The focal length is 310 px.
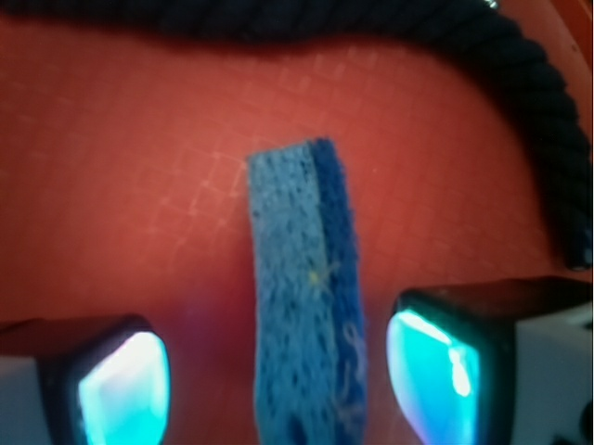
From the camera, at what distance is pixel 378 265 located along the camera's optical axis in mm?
85

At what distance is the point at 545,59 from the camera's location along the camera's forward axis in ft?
0.262

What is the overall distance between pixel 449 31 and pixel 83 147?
10.6cm

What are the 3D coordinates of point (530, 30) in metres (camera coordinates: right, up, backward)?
(0.090, 0.071, -0.098)

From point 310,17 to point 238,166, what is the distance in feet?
0.144

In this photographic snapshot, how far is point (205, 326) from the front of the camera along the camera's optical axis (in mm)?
78

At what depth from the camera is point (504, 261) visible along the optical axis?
9.0 cm

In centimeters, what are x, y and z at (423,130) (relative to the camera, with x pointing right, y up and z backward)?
(4.2, 2.9, -8.9)

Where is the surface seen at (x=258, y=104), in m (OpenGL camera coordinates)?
(-0.006, 0.034, -0.083)

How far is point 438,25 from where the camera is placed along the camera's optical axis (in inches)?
3.22

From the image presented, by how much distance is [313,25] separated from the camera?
80 mm

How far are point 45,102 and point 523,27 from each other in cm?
15.6

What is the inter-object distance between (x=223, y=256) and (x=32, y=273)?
0.049m

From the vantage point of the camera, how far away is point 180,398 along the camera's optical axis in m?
0.076

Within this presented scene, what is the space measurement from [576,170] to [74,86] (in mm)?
144

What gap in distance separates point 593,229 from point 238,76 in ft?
0.371

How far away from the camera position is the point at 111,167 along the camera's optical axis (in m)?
0.077

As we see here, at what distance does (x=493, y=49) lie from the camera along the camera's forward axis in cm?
8.0
